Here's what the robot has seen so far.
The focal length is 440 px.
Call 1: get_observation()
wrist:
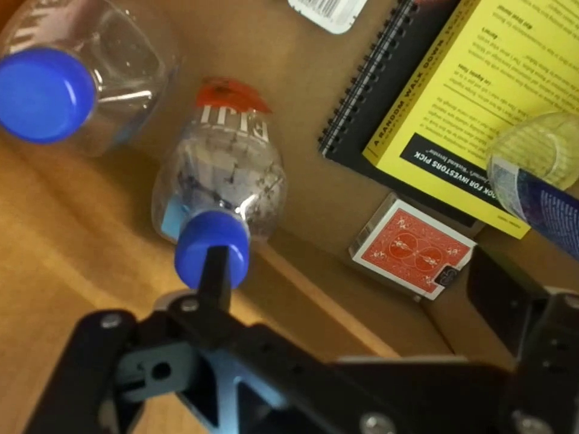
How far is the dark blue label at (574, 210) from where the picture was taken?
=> ~23.2 centimetres.
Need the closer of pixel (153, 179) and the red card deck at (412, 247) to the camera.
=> Pixel (153, 179).
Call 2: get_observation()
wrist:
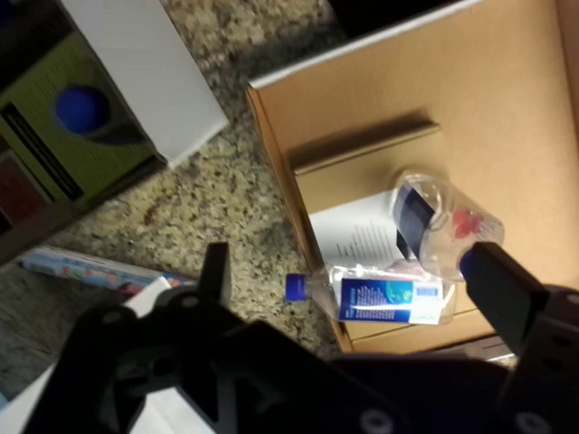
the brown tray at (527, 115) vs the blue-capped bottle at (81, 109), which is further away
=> The brown tray.
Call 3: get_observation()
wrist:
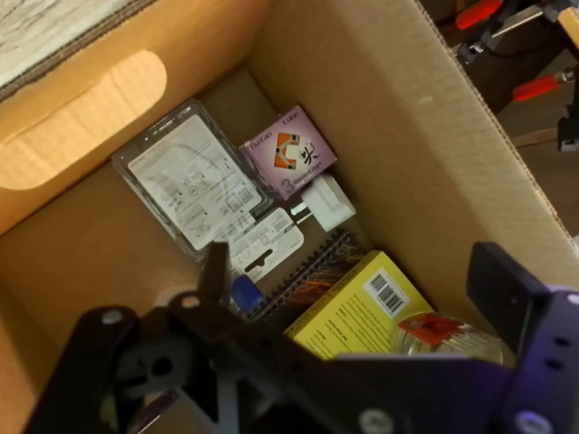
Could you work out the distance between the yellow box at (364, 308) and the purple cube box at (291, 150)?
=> ~17.0 centimetres.
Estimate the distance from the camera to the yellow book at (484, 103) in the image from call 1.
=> ~30.5 centimetres.
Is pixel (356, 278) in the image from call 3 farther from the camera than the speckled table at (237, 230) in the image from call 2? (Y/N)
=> N.
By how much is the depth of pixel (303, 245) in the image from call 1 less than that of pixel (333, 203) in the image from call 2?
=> 13.0 centimetres.
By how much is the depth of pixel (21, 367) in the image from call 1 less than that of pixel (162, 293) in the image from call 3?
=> 28.5 centimetres.
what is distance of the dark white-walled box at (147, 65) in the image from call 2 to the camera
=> ~30.3 centimetres.
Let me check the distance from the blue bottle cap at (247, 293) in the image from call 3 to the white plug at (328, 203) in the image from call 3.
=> ~11.0 centimetres.
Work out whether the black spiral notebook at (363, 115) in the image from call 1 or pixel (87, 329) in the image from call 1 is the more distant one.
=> The black spiral notebook at (363, 115) in the image from call 1.
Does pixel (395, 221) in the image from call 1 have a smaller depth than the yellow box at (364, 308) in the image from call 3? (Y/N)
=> Y.
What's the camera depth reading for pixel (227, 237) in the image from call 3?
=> ~41.7 centimetres.
